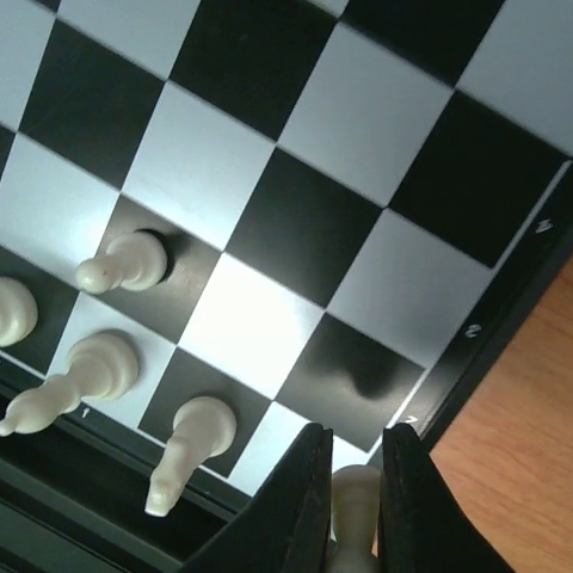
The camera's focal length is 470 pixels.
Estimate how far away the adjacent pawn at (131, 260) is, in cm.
12.0
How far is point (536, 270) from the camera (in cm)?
11.8
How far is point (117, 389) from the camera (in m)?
0.129
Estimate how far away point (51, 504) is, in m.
0.174
